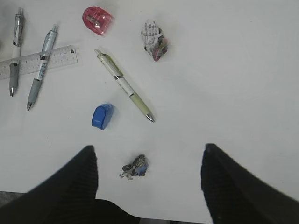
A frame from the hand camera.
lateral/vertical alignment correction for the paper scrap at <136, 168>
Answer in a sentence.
Move 0.015 metres left and 0.158 metres down.
